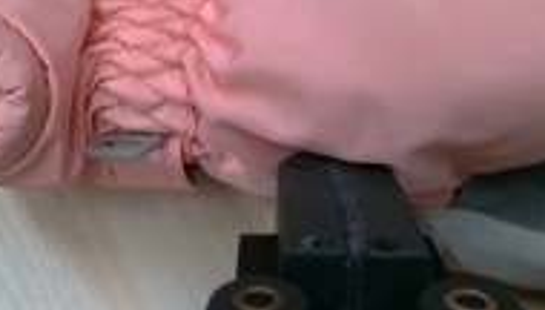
distance from camera to the cuff at (90, 53)? Round it.
Approximately 10cm
closer one? the spot at (35, 176) / the spot at (245, 99)
The spot at (245, 99)
At what distance from the camera does the spot at (319, 81) appear? Round it.
Approximately 8cm
What's the depth to the spot at (337, 124)? Round it.
Approximately 9cm
The cuff at (90, 53) and the spot at (35, 176): distance? Round it.
Approximately 3cm
Between the spot at (90, 173) and the spot at (308, 110), which is nearer the lens?
The spot at (308, 110)
